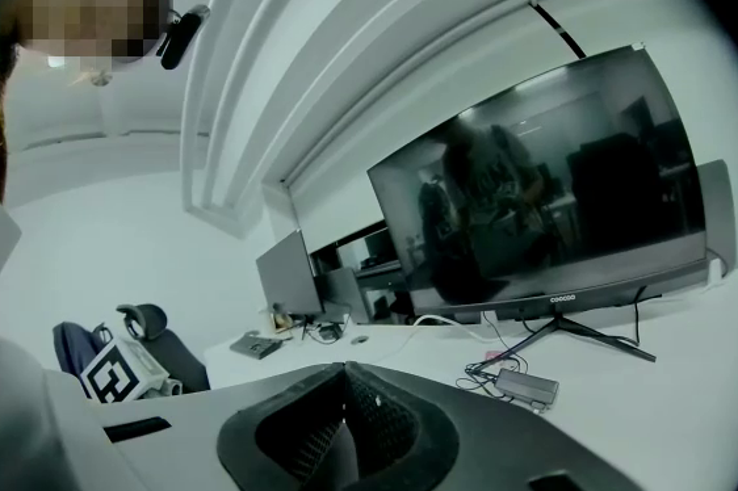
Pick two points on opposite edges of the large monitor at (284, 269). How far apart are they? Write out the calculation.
Actual span ≈ 35.3 cm
Edge pixels: (277, 245), (297, 314)
Span in the image = sqrt((297 - 277)^2 + (314 - 245)^2) = 72 px
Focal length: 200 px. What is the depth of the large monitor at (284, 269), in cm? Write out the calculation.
Depth = focal length * actual span / span in the image = 200 * 35.3 / 72 = 98.1 cm
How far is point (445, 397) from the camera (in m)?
0.065
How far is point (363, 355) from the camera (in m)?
0.549
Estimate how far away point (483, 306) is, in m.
0.334
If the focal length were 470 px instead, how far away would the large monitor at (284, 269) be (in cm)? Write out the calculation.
Depth = focal length * actual span / span in the image = 470 * 35.3 / 72 = 230.4 cm
